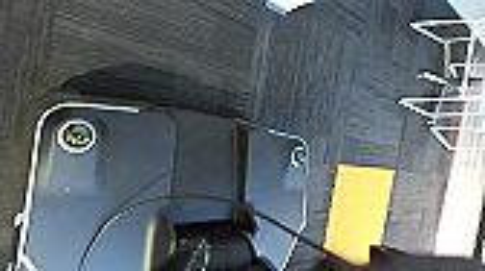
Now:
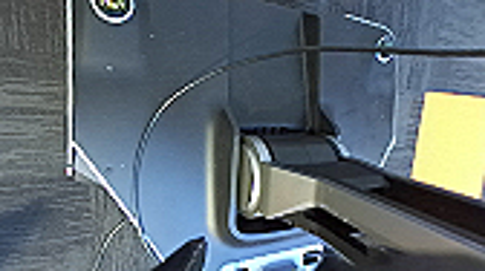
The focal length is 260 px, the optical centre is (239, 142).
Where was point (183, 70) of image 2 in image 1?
[132, 186]
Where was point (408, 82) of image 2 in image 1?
[324, 158]
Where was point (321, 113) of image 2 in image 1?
[246, 209]
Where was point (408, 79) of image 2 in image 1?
[324, 156]
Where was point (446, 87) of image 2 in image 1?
[354, 160]
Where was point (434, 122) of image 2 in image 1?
[344, 189]
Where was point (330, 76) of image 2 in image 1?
[255, 179]
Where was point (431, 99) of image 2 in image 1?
[342, 170]
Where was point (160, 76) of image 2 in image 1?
[111, 192]
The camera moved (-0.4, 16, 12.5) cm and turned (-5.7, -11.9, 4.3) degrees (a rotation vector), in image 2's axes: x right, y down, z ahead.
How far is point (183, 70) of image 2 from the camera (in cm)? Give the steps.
Match in image 1: (132, 186)
Lens distortion: small
Corrected for the turn = (132, 186) rotated by (5.7, 11.9, -4.3) degrees = (194, 163)
Shift in y = 163 − 70 = 93 px
Pixels from centre = 163 − 142 = 21 px
Depth = (focal length × move down − pixels from centre × move ahead) ÷ shift = (260 × 16 − 21 × 12.5) ÷ 93 = (4160 − 262.5) ÷ 93 = 3897.5 ÷ 93 = 41.9 cm
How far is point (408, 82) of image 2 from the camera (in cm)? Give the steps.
Match in image 1: (324, 158)
Lens distortion: small
Corrected for the turn = (324, 158) rotated by (5.7, 11.9, -4.3) degrees = (389, 123)
Shift in y = 123 − 82 = 41 px
Pixels from centre = 123 − 142 = -19 px
Depth = (focal length × move down − pixels from centre × move ahead) ÷ shift = (260 × 16 − (-19) × 12.5) ÷ 41 = (4160 − (-237.5)) ÷ 41 = 4397.5 ÷ 41 = 107.3 cm
